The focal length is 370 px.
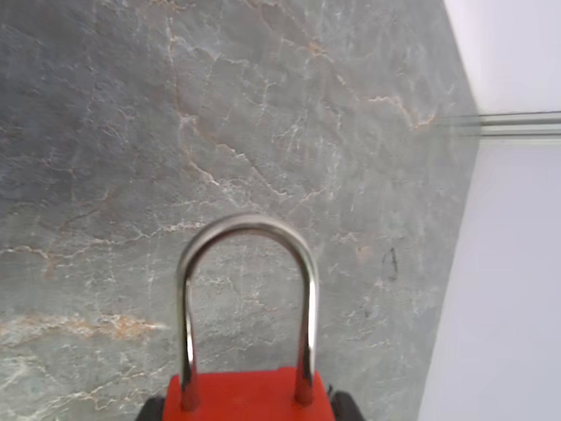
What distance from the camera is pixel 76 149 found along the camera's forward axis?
146 millimetres

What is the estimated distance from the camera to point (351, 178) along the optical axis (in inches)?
13.03

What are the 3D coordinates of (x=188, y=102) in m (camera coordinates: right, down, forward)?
(-0.048, -0.052, 0.187)

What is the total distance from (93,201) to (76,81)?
4.7 cm

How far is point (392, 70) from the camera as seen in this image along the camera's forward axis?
36.8 centimetres

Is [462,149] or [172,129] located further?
[462,149]

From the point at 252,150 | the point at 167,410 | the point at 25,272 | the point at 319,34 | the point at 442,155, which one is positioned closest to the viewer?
the point at 167,410

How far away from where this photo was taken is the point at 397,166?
0.401 m

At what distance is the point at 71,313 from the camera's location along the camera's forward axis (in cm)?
15.1

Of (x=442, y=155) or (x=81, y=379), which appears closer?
(x=81, y=379)

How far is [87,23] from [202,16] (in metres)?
0.063

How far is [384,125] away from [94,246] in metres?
0.293

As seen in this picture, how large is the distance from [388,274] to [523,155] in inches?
15.50

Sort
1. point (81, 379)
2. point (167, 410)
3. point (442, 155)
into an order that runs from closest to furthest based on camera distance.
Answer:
point (167, 410)
point (81, 379)
point (442, 155)

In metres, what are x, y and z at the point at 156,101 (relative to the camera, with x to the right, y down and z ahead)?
(-0.060, -0.049, 0.173)

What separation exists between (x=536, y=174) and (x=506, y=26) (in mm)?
237

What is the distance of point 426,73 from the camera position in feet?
1.435

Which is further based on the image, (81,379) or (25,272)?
(81,379)

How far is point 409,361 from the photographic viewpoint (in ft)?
1.648

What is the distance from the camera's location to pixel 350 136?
0.321 metres

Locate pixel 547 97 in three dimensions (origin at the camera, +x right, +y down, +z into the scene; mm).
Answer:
(404, -163, 616)

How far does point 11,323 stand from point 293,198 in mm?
182

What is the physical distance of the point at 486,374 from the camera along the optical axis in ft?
1.906
